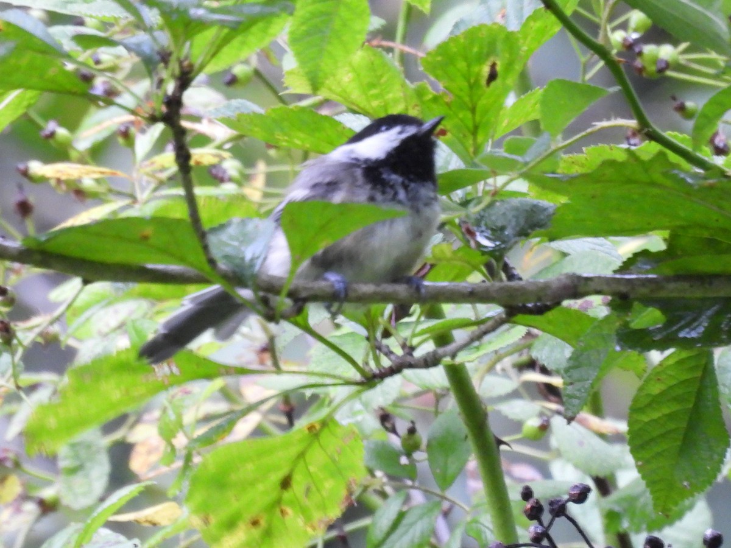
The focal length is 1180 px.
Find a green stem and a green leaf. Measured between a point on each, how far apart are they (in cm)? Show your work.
Green stem: pixel (481, 442), depth ≈ 38.3 cm
Green leaf: pixel (109, 395), depth ≈ 31.6 cm
Gap across the image ≈ 10.9 cm
Depth gap = 38.3 - 31.6 = 6.7 cm
Straight-line distance = √(gap across the image² + depth gap²) = √(10.9² + 6.7²) = 12.8 cm
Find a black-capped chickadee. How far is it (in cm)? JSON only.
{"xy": [357, 254], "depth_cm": 43.2}
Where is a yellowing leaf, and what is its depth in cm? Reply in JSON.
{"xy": [75, 172], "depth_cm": 45.4}
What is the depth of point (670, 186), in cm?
30.5
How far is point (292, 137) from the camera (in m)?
0.371
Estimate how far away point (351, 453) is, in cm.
35.9
